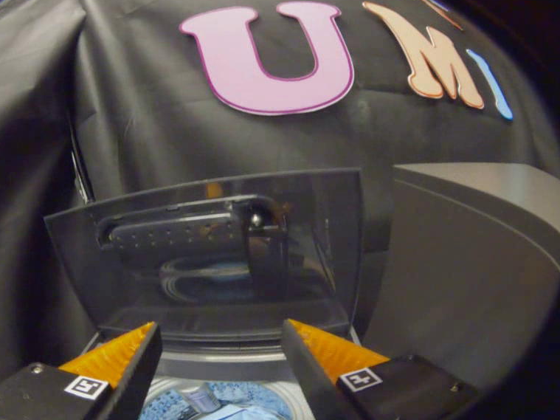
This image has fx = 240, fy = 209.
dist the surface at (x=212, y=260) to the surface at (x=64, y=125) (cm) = 39
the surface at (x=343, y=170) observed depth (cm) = 20
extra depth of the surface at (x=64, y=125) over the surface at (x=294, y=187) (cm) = 7
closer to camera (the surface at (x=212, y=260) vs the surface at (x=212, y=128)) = surface at (x=212, y=260)
